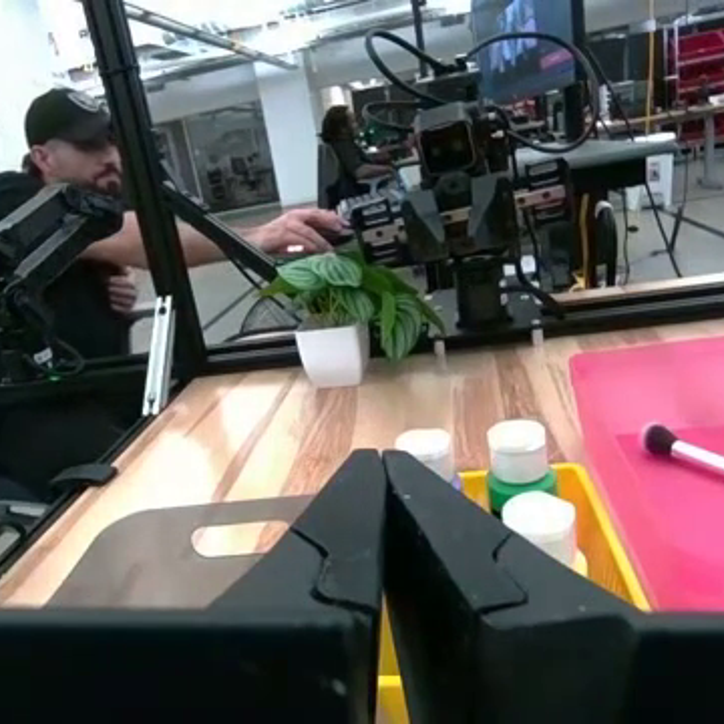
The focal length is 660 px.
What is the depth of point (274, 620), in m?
0.035
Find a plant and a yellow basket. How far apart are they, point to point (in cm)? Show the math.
Plant: at (348, 292), depth ≈ 65.1 cm
Yellow basket: at (608, 544), depth ≈ 29.9 cm
Difference in the image plane ≈ 18.5 cm
Depth difference = 65.1 - 29.9 = 35.2 cm
Total distance = sqrt(difference in the image plane^2 + depth difference^2) = sqrt(18.5^2 + 35.2^2) = 39.8 cm
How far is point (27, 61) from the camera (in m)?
3.989
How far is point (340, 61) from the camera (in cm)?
453.1
